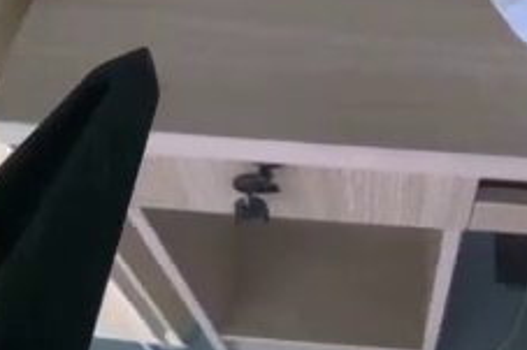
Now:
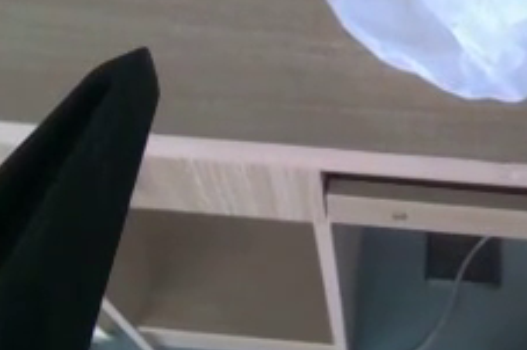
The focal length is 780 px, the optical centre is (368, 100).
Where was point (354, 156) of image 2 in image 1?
out of view
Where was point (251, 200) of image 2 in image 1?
[397, 209]
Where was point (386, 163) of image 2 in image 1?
out of view
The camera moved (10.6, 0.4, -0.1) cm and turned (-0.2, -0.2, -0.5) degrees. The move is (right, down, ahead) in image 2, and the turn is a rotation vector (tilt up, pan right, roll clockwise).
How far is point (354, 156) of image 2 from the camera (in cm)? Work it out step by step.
In image 1: out of view, so can't triangulate
Depth by eye ≈ 45.6 cm
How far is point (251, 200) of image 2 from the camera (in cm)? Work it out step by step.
In image 1: (397, 209)
Lens distortion: small
Without the rotation = (397, 209) rotated by (0.2, 0.2, 0.5) degrees = (399, 207)
Parallax in x = 399 - 251 = 148 px
Pixels from centre = 399 - 368 = 31 px
Depth = (focal length · move right - pixels from centre · move ahead) / parallax = (780 · 10.6 - 31 · (-0.1)) / 148 = (8268 - (-3.1)) / 148 = 8271.1 / 148 = 55.9 cm
